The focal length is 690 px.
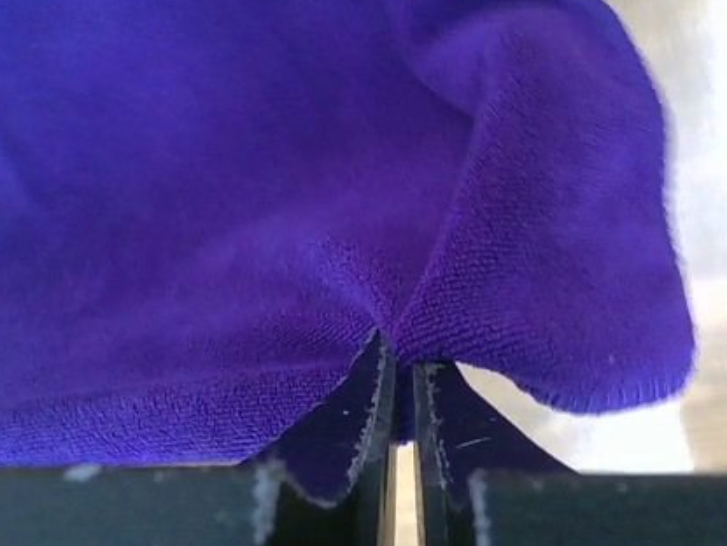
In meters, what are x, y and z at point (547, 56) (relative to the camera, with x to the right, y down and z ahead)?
(0.051, -0.060, 0.187)

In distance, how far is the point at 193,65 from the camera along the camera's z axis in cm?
25.0

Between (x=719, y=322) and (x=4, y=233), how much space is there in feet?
0.939

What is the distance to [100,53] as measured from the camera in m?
0.262

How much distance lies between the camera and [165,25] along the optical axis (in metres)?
0.248

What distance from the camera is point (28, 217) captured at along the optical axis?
0.294m

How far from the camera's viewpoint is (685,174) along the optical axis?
211 mm

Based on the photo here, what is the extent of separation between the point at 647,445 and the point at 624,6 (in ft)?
0.519

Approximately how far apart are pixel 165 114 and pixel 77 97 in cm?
3.9

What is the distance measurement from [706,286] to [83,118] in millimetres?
239

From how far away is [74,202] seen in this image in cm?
28.4

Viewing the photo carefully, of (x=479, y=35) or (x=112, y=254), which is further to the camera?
(x=112, y=254)

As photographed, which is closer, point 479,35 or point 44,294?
point 479,35

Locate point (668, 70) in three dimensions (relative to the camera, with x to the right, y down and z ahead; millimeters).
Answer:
(92, -61, 201)

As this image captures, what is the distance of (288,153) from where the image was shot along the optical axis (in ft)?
0.785

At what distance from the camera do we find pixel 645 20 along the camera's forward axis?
0.198 metres

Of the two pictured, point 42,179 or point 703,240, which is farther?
point 42,179

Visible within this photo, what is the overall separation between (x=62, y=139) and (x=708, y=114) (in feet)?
0.776

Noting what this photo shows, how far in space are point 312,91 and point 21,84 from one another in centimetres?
12.5

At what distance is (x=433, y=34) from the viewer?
21.5cm

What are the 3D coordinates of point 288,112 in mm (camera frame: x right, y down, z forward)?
(-26, -55, 239)
